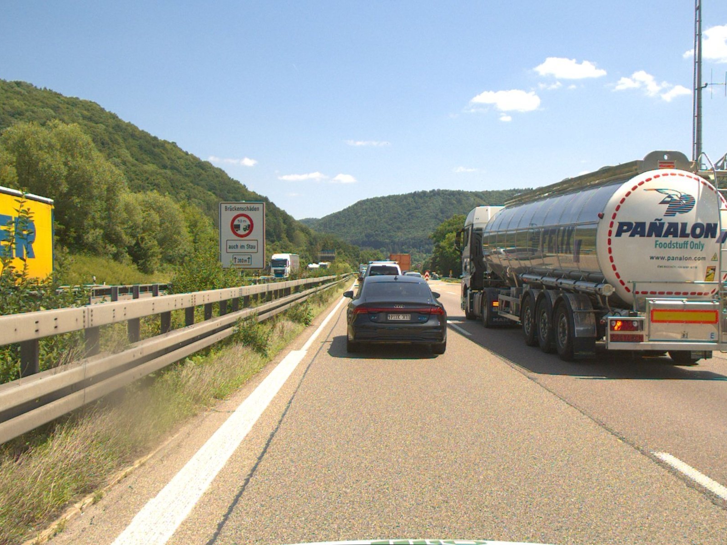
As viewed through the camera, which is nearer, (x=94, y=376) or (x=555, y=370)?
(x=94, y=376)

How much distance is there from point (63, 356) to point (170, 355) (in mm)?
1494

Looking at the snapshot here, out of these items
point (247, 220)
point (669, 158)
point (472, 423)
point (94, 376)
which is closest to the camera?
point (94, 376)

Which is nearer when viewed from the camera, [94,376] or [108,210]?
[94,376]

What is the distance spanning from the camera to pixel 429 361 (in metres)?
12.7

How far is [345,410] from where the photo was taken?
812 cm

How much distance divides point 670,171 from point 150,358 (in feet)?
26.1

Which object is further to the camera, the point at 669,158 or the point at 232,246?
the point at 232,246

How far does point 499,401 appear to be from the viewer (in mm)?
8669

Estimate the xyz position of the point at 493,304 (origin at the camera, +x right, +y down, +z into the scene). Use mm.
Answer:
(3515, 813, 19661)

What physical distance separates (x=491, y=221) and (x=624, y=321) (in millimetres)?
11284

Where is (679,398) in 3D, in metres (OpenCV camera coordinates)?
(3.94, 1.50, 9.01)

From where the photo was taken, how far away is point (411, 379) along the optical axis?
10.4 metres

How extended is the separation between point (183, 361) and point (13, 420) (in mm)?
4449

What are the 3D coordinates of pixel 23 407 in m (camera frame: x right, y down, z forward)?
(-2.21, 0.84, 4.87)

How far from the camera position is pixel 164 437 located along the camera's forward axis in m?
6.71

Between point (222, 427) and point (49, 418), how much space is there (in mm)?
2218

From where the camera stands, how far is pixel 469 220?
79.9 feet

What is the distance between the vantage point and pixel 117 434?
5.68 metres

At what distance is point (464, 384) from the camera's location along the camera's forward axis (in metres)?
10.0

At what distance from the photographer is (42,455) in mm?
5068

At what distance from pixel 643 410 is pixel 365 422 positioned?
322 cm

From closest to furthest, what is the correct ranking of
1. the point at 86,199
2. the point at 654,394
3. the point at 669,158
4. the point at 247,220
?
the point at 654,394, the point at 669,158, the point at 247,220, the point at 86,199
